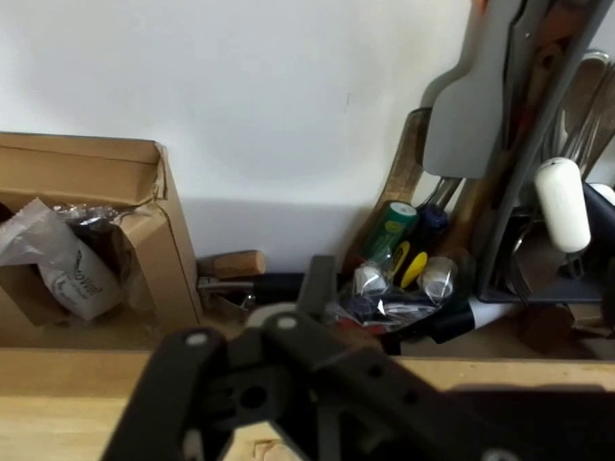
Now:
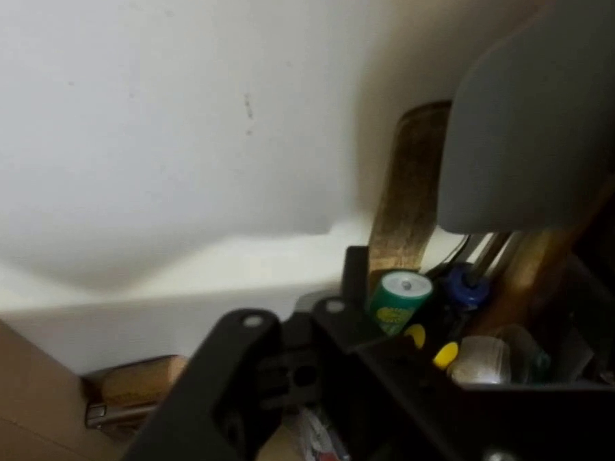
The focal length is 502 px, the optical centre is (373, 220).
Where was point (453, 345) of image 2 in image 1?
[425, 255]
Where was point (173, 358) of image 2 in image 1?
[257, 251]
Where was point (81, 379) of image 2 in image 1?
[197, 260]
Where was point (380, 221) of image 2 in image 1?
[394, 167]
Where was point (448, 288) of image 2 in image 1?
[425, 216]
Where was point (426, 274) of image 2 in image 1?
[414, 207]
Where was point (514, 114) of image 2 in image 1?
[458, 115]
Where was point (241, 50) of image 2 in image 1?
[352, 76]
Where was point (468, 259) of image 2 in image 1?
[437, 200]
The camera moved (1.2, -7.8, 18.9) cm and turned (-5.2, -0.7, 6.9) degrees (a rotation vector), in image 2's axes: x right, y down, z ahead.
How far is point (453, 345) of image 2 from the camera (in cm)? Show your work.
Same point in image 1: (425, 255)
Lens distortion: small
Corrected for the turn = (425, 255) rotated by (5.2, 0.7, -6.9) degrees = (432, 203)
Parallax in y = 203 − 345 = -142 px
Pixels from centre = 203 − 220 = -17 px
Depth = (focal length × move down − pixels from centre × move ahead) / parallax = (502 × (-7.8) − (-17) × 18.9) / (-142) = (-3915.6 − (-321.3)) / (-142) = -3594.3 / (-142) = 25.3 cm
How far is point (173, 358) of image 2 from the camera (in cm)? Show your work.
Same point in image 1: (257, 251)
Lens distortion: small
Corrected for the turn = (257, 251) rotated by (5.2, 0.7, -6.9) degrees = (266, 219)
Parallax in y = 219 − 358 = -139 px
Pixels from centre = 219 − 220 = -1 px
Depth = (focal length × move down − pixels from centre × move ahead) / parallax = (502 × (-7.8) − (-1) × 18.9) / (-139) = (-3915.6 − (-18.9)) / (-139) = -3896.7 / (-139) = 28.0 cm
